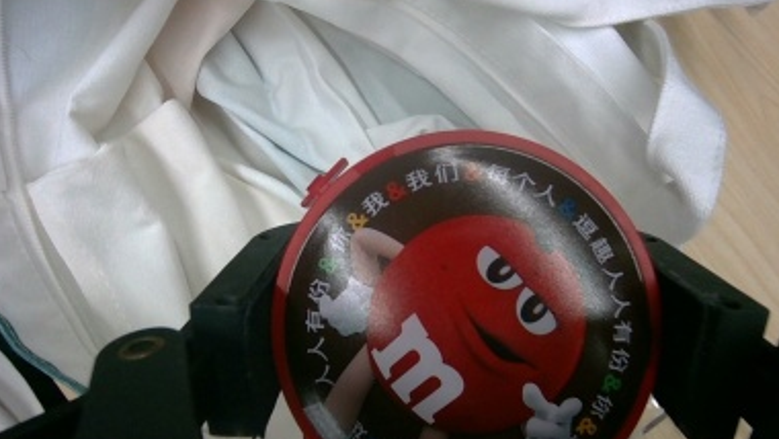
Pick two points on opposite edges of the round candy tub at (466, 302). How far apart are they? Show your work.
True span ≈ 5.9 cm
Edges: (277, 299), (657, 299)
Span in the image = 657 - 277 = 380 px
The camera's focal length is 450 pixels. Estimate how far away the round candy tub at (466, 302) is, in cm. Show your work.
Distance = focal length × true span / span in the image = 450 × 5.9 / 380 = 7.0 cm
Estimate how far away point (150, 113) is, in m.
0.21
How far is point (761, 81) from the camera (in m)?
0.28
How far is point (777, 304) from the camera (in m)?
0.27
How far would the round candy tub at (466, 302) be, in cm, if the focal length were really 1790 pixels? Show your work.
Distance = focal length × true span / span in the image = 1790 × 5.9 / 380 = 27.8 cm
